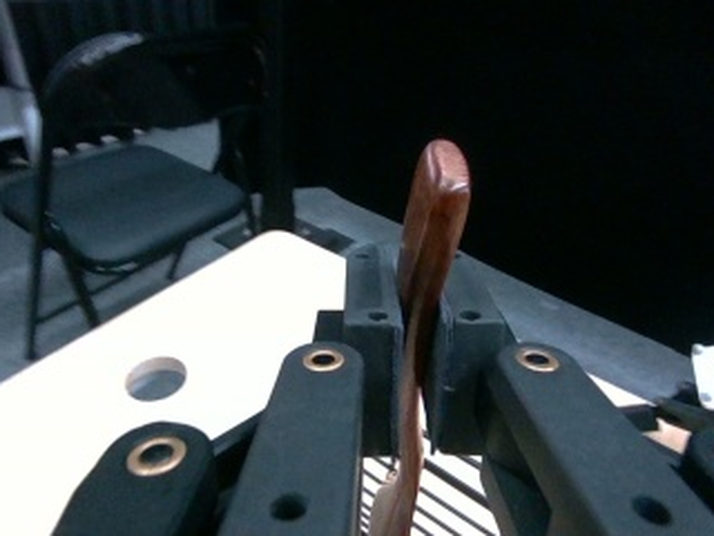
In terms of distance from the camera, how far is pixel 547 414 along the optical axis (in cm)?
6.1

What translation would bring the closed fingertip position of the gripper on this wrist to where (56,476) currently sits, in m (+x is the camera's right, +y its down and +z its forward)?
(-0.211, 0.132, 0.208)

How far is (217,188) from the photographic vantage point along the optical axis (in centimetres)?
102.0

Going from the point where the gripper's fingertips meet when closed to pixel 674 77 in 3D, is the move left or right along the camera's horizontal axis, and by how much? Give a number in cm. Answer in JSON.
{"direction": "right", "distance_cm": 65.2}

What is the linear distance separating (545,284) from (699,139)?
1.704 ft

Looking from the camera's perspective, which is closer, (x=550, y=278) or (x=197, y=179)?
(x=197, y=179)

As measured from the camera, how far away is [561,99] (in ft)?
3.72

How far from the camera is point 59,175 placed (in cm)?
98.3

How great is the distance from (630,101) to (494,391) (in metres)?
1.21

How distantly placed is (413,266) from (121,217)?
3.027 feet

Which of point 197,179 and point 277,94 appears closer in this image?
point 197,179

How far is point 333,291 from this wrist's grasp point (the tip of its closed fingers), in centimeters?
40.3

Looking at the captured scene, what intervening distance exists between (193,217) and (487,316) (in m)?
0.91

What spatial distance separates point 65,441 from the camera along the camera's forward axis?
34.3cm

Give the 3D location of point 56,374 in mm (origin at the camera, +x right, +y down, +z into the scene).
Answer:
(-243, 86, 389)

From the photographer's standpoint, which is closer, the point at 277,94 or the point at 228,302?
the point at 228,302

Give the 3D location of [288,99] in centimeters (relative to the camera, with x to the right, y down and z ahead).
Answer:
(-18.8, -46.6, 134.0)

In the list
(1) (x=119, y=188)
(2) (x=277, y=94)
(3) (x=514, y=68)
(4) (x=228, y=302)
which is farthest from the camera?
(2) (x=277, y=94)

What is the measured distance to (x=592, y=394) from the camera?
0.06 meters

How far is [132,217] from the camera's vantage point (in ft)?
2.93

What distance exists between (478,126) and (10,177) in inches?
67.43

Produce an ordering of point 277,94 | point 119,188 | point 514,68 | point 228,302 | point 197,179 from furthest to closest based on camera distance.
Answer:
1. point 277,94
2. point 514,68
3. point 197,179
4. point 119,188
5. point 228,302

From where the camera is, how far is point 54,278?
1372 millimetres

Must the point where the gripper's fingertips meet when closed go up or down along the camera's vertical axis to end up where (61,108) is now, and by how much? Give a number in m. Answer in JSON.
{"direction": "up", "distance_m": 0.216}

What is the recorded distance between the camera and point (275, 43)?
4.032 feet

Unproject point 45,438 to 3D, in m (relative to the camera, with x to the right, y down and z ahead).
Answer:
(-0.222, 0.122, 0.342)

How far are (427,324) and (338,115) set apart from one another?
151.5cm
